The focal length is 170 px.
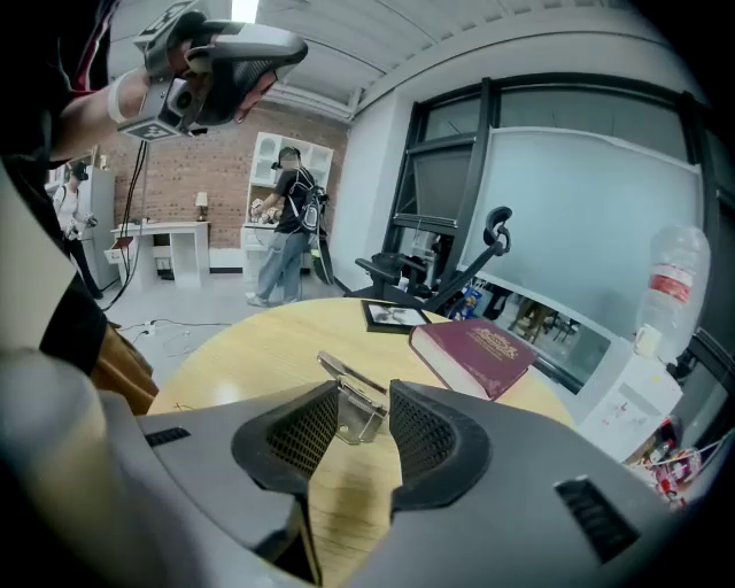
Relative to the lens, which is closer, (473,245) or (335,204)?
(473,245)

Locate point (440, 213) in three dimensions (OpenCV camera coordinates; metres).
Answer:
(0.757, -0.819, 1.551)

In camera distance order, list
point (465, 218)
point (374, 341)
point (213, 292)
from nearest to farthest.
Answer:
point (374, 341)
point (465, 218)
point (213, 292)

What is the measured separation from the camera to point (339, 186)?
2.405m

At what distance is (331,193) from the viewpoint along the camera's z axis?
2.405m

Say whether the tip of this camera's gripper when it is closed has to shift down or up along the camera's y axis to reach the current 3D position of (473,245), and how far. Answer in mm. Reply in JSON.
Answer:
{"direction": "up", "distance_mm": 458}

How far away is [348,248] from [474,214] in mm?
1493

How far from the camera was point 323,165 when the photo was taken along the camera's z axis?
2003mm

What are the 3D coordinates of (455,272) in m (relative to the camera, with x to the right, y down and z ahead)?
(0.763, -0.188, 1.351)

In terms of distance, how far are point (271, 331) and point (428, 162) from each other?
2082 millimetres

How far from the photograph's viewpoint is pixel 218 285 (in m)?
1.729

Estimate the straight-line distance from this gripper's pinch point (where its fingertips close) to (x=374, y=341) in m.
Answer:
0.181

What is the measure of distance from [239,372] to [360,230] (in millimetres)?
2003

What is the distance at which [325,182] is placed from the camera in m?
2.116

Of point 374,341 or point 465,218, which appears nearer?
point 374,341

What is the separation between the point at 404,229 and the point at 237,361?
2132mm

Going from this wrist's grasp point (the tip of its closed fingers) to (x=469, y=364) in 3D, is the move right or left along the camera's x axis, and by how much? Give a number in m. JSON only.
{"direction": "right", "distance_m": 0.142}

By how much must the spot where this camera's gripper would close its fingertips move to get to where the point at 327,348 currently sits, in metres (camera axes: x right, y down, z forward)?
(-0.047, 0.026, 0.140)

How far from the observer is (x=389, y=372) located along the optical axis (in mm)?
225

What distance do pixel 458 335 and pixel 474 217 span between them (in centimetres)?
136.4

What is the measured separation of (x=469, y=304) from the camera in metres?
1.191

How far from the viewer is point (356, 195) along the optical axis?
2.005m

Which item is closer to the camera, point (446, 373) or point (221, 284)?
point (446, 373)

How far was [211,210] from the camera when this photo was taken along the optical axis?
1.655 metres

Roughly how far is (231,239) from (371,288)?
211.2cm

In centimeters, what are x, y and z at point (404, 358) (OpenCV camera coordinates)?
(6.3, 9.9, 25.6)

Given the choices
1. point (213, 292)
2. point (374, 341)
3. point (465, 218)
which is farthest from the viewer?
point (213, 292)
